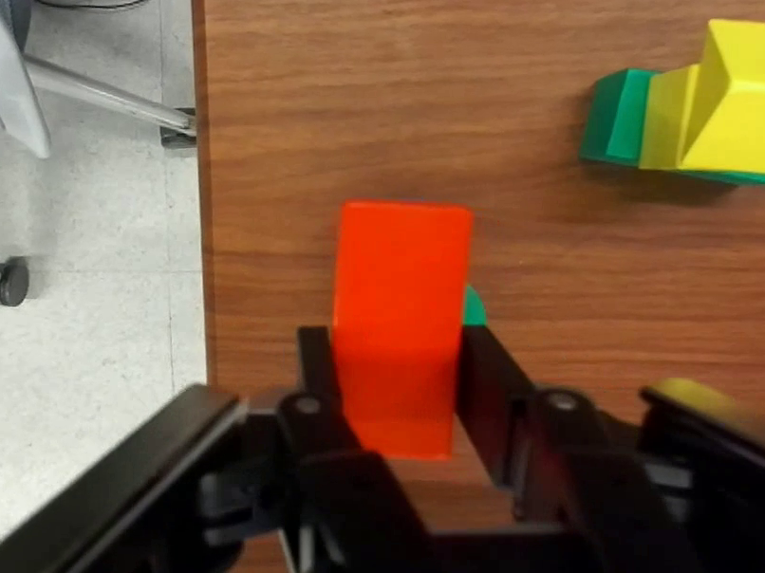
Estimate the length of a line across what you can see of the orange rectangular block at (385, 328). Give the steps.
Physical span ≈ 2.9 cm
Endpoints: (332, 324), (461, 334)
Span in pixels = sqrt((461 - 332)^2 + (334 - 324)^2) = 129 px
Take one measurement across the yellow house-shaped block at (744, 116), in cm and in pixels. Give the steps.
Physical span ≈ 4.0 cm
Endpoints: (741, 172), (750, 22)
Span in pixels = sqrt((750 - 741)^2 + (172 - 22)^2) = 150 px
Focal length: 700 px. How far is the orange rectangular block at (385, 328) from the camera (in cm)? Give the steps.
Depth = focal length * physical span / span in pixels = 700 * 2.9 / 129 = 15.7 cm
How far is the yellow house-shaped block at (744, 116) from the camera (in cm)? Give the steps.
Depth = focal length * physical span / span in pixels = 700 * 4.0 / 150 = 18.7 cm
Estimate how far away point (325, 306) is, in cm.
27.2
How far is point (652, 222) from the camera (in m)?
0.26
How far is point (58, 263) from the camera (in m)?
1.06
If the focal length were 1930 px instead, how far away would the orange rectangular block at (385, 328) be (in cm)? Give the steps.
Depth = focal length * physical span / span in pixels = 1930 * 2.9 / 129 = 43.4 cm
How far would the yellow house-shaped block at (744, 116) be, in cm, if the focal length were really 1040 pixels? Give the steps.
Depth = focal length * physical span / span in pixels = 1040 * 4.0 / 150 = 27.7 cm
